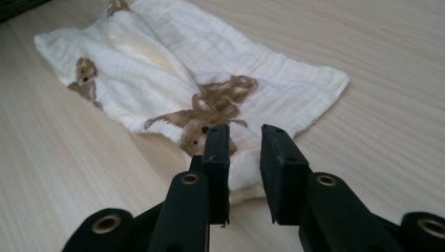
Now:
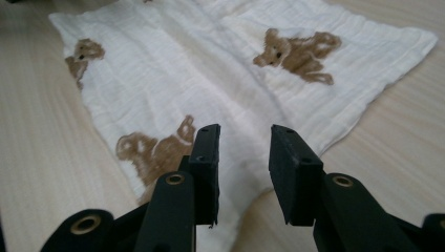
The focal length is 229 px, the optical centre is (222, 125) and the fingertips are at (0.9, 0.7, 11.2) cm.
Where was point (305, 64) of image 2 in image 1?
[222, 110]
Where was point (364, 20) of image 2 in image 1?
[284, 59]
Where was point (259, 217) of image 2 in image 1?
out of view
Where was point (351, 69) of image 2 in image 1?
[266, 115]
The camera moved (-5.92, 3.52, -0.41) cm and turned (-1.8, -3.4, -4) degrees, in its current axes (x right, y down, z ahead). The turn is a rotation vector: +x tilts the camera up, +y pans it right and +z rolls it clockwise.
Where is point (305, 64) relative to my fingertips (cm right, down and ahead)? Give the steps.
In image 1: (222, 110)
Lens distortion: small
Corrected for the turn = (222, 110) rotated by (1.8, 3.4, 4) degrees = (237, 103)
Disparity in x = 237 - 305 = -68 px
Pixels from centre = 237 - 222 = 15 px
Depth = (focal length * move right - pixels from centre * move ahead) / disparity = (229 * (-5.92) - 15 * (-0.41)) / (-68) = (-1355.68 - (-6.15)) / (-68) = -1349.53 / (-68) = 19.8 cm
Right of the camera = (x - centre x) * depth / focal length = (305 - 222) * 19.8 / 229 = 7.2 cm
Down from the camera = (y - centre y) * depth / focal length = (64 - 125) * 19.8 / 229 = -5.3 cm
Offset = (right, down, depth) - fingertips = (7.2, -5.3, 19.8) - (0.9, 0.7, 11.2) = (6.3, -6.0, 8.6) cm
Between the fingers? no
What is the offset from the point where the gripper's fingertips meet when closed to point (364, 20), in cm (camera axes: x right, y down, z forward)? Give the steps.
In image 1: (284, 59)
Lens distortion: small
Corrected for the turn = (284, 59) rotated by (1.8, 3.4, 4) degrees = (304, 55)
Disparity in x = 304 - 364 = -60 px
Pixels from centre = 304 - 222 = 82 px
Depth = (focal length * move right - pixels from centre * move ahead) / disparity = (229 * (-5.92) - 82 * (-0.41)) / (-60) = (-1355.68 - (-33.62)) / (-60) = -1322.06 / (-60) = 22.0 cm
Right of the camera ≈ 13.9 cm
Down from the camera ≈ -10.2 cm
Offset = (right, down, depth) - fingertips = (13.9, -10.2, 22.0) - (0.9, 0.7, 11.2) = (13.0, -10.9, 10.8) cm
Between the fingers? no
